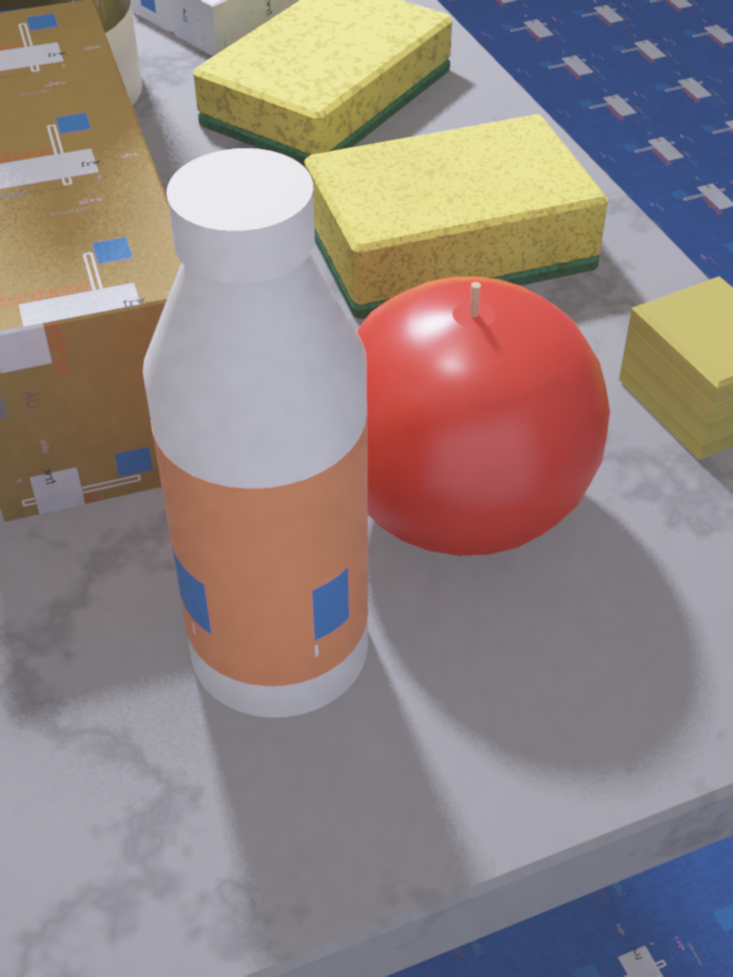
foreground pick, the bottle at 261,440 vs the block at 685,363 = The bottle.
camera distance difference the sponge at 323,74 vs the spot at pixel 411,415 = 0.202 m.
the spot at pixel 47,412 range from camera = 0.387 m.
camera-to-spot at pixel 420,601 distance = 0.391 m.
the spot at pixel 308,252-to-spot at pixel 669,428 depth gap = 0.166 m.
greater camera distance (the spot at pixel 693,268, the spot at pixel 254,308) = The spot at pixel 693,268.
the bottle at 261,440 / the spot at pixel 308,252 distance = 0.042 m.
